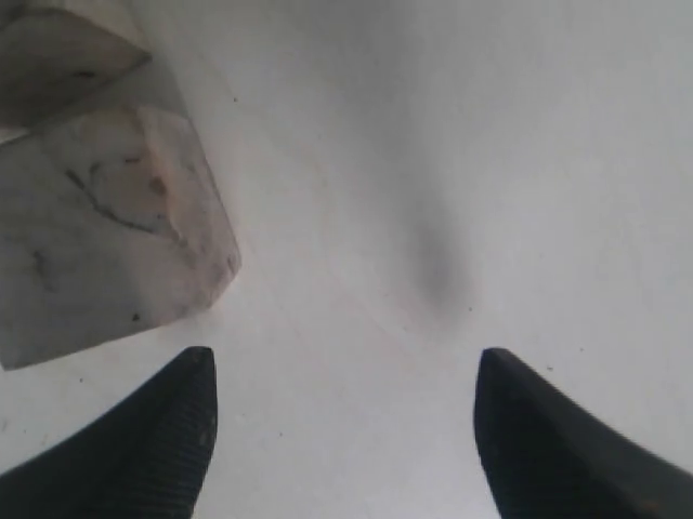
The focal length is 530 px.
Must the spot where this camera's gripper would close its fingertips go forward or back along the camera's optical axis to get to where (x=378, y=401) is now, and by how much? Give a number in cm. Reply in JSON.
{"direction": "forward", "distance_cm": 2.3}

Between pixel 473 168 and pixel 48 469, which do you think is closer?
pixel 48 469

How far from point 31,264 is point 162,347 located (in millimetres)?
50

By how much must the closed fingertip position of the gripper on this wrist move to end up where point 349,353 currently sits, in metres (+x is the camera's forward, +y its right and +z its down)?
(0.021, 0.000, -0.004)

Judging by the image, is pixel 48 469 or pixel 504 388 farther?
pixel 504 388

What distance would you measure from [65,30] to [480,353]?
0.387 ft

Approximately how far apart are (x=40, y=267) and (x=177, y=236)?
0.079ft

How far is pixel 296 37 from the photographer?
127mm

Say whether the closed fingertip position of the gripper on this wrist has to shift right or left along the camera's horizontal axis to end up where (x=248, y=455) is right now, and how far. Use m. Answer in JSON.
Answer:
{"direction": "left", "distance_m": 0.027}

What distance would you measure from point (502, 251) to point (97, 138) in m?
0.10

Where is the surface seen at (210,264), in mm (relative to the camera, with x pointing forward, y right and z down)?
(110, -28, 5)

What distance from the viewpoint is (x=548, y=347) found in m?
0.14

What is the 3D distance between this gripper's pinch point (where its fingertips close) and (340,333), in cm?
2.2

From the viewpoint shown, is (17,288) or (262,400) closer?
(17,288)

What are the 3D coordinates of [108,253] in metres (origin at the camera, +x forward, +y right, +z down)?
(0.096, -0.042, 0.003)

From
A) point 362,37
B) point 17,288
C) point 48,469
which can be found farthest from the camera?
point 362,37

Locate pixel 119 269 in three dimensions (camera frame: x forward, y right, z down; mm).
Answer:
(96, -40, 6)

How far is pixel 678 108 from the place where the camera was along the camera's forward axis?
5.27 inches

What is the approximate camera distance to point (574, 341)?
14.3cm

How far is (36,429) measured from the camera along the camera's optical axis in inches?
5.53

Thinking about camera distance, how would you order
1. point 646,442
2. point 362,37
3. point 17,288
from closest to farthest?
point 17,288
point 362,37
point 646,442

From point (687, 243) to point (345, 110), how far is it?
3.74 inches

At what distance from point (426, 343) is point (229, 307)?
0.172 feet

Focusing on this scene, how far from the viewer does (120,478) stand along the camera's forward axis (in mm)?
72

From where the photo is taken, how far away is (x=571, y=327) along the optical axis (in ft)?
0.47

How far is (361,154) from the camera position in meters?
0.13

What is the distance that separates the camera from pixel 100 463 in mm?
73
